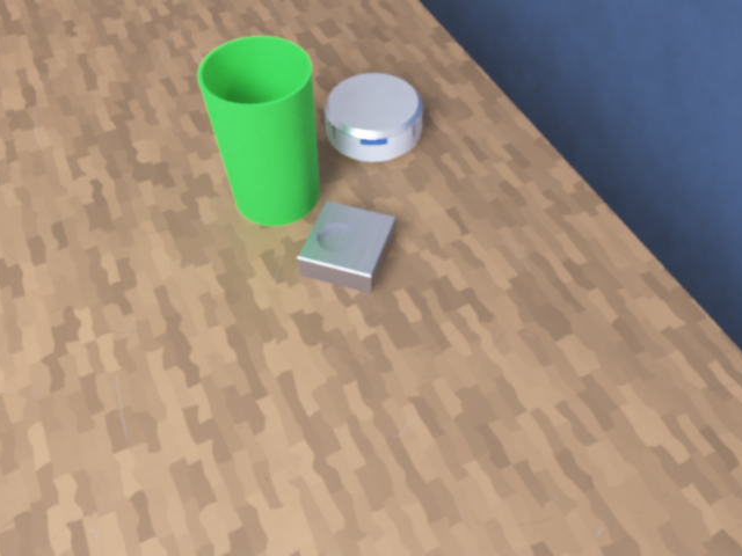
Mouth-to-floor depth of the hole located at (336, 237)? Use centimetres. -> 0.5 cm
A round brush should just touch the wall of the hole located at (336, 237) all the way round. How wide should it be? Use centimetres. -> 2.9 cm
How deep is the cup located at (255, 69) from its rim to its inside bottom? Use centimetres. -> 11.8 cm
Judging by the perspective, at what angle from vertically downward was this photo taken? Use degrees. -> 37°
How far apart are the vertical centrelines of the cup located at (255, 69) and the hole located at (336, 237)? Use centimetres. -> 8.4 cm
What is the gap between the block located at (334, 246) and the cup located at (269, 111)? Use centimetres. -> 1.6 cm
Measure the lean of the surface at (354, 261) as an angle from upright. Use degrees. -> 90°
